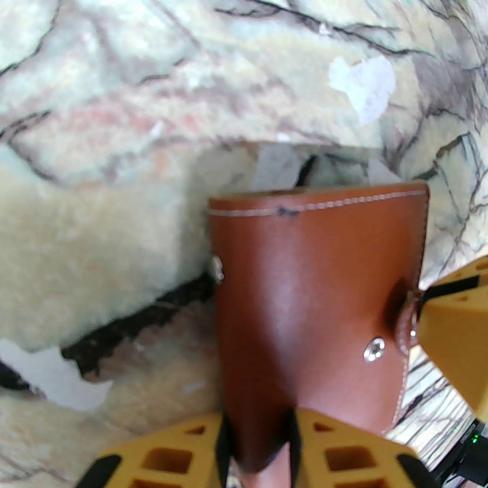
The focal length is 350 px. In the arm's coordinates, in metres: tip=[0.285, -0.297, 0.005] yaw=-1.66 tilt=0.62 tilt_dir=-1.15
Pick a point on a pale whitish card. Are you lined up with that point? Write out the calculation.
Pale whitish card: at (43, 370)
Spot straight below the gripper: (240, 410)
Gap right in the picture ~ -0.050 m
Gap up in the picture ~ 0.025 m
Picture right, in the arm's axes = (cos(yaw), sin(yaw)) = (cos(-1.66), sin(-1.66)) = (-0.089, -0.996)
Picture up, in the arm's axes = (-sin(yaw), cos(yaw)) = (0.996, -0.089)
Move = gap right * picture right + gap up * picture up = -0.050 * (-0.089, -0.996) + 0.025 * (0.996, -0.089) = (0.029, 0.048) m
New position = tip + move = (0.285, -0.297) + (0.029, 0.048) = (0.314, -0.249) m
Distance to move = sqrt(0.029**2 + 0.048**2) = 0.056 m
Lined up (within 0.02 m)? 0.056 >= 0.02, so no
